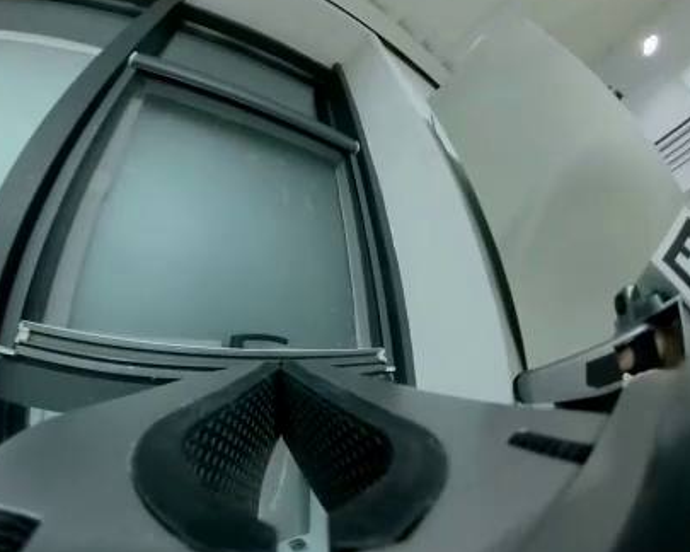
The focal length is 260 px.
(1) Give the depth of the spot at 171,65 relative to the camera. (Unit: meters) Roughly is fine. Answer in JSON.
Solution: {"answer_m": 0.46}
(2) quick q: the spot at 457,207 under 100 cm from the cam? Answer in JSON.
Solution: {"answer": true}
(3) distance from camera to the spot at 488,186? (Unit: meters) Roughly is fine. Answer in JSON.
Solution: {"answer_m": 0.59}
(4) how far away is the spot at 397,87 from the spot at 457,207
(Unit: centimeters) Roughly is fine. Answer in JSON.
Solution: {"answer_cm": 57}
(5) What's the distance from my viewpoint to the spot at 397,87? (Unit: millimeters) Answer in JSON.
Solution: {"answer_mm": 854}
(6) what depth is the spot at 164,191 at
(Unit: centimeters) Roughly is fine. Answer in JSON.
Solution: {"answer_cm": 48}
